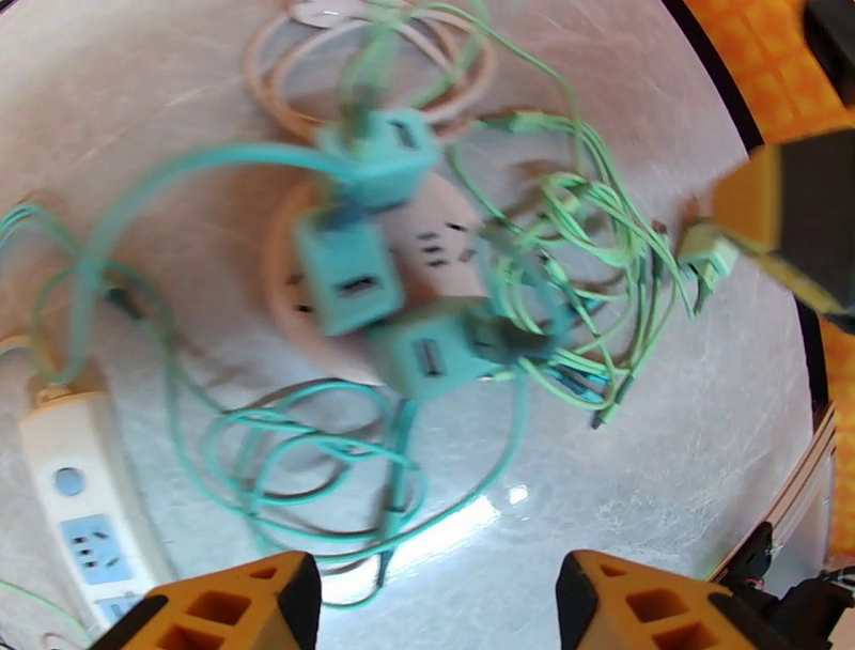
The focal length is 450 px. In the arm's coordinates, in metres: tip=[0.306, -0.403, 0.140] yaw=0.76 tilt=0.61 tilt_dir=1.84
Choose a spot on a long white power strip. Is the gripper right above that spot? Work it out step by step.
Long white power strip: at (68, 488)
Where the gripper would land: (356, 461)
Error right in the image ≈ -0.140 m
Error up in the image ≈ -0.016 m
Image right, in the arm's axes = (cos(yaw), sin(yaw)) = (cos(0.76), sin(0.76)) = (0.725, 0.689)
Image up, in the arm's axes = (-sin(yaw), cos(yaw)) = (-0.689, 0.725)
Move = error right × image right + error up × image up = -0.140 × (0.725, 0.689) + (-0.016) × (-0.689, 0.725) = (-0.090, -0.108) m
Target = tip + move = (0.306, -0.403) + (-0.090, -0.108) = (0.216, -0.511) m
Length of the move = √((-0.090)² + (-0.108)²) = 0.141 m
Lined up (within 0.02 m)? 0.141 ≥ 0.02, so no
